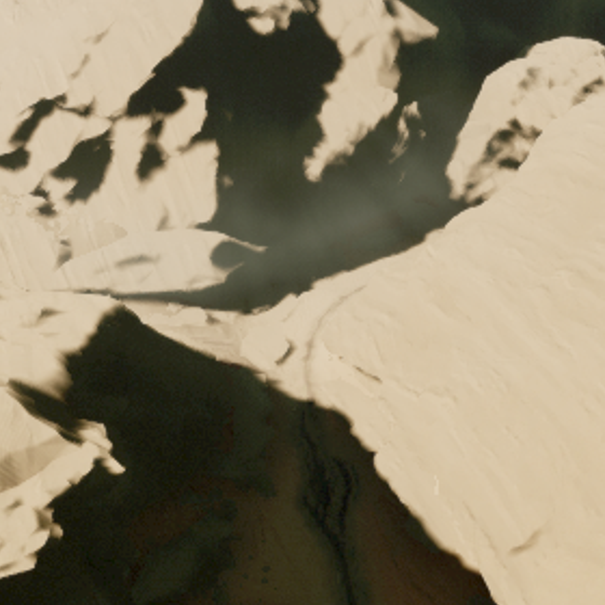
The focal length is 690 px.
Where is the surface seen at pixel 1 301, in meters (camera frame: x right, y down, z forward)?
(-12.60, 0.19, 32.11)

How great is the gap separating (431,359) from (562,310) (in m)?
6.96

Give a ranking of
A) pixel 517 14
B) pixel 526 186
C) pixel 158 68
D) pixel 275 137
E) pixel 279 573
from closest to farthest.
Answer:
pixel 279 573 → pixel 526 186 → pixel 158 68 → pixel 275 137 → pixel 517 14

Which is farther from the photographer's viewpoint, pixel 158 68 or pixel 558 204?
pixel 158 68

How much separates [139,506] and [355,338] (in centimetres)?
1678

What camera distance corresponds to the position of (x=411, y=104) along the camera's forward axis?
182 feet

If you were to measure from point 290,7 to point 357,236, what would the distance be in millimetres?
17182

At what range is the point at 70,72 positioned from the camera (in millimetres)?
51592

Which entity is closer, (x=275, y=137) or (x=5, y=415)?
(x=5, y=415)

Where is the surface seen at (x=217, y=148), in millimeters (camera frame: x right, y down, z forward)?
(-5457, -10277, 50609)

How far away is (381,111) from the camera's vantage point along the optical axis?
53571mm

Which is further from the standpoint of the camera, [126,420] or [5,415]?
[126,420]

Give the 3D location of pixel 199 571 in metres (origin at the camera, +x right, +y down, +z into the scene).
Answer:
(-4.75, 12.74, 32.32)

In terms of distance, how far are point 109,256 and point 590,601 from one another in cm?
4488

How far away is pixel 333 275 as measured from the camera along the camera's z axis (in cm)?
5539

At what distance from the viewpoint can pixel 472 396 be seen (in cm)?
3011

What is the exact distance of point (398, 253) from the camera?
56.3m

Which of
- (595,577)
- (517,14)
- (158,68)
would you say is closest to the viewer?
(595,577)

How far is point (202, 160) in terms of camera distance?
5079 centimetres

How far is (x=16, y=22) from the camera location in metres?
60.1

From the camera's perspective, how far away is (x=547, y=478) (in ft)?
89.2

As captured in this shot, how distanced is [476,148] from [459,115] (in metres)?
7.34

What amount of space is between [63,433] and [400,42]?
4435 centimetres
